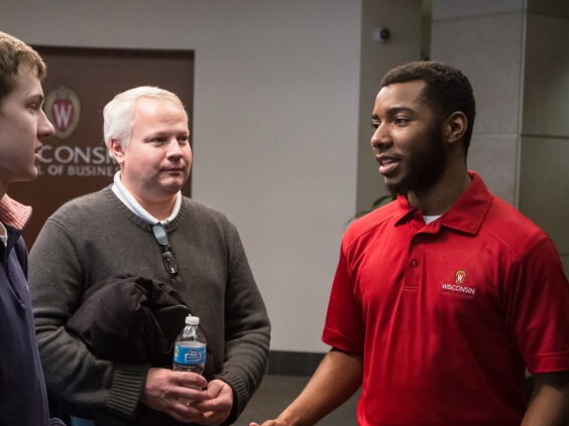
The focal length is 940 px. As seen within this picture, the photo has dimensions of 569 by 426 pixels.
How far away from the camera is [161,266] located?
247 cm

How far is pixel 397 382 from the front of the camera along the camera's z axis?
220 cm

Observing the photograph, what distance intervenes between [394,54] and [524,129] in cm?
148

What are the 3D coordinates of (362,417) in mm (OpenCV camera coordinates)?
(193, 506, 2315)

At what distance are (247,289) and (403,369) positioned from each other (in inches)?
26.0

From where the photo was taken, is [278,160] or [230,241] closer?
[230,241]

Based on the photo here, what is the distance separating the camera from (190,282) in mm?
2492

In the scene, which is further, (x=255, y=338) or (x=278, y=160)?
(x=278, y=160)

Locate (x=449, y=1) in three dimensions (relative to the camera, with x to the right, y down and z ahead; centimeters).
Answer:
(120, -155, 696)

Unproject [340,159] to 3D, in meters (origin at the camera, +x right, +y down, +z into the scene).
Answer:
(0.44, -0.42, 7.50)

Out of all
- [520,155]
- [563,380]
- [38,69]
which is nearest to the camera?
[38,69]

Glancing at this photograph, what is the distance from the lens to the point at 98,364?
2.30m

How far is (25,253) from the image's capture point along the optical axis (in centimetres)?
197

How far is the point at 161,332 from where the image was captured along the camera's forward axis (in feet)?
7.64

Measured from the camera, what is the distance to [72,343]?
232 cm

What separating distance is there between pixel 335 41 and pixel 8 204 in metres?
5.86

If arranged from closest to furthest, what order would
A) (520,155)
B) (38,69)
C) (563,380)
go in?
1. (38,69)
2. (563,380)
3. (520,155)

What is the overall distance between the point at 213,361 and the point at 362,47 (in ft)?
17.4

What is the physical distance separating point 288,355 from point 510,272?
18.4 ft

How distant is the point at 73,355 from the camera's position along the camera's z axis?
2.30 metres

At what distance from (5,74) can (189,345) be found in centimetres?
90

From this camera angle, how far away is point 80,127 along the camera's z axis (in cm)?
756

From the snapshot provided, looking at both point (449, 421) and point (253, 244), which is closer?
point (449, 421)
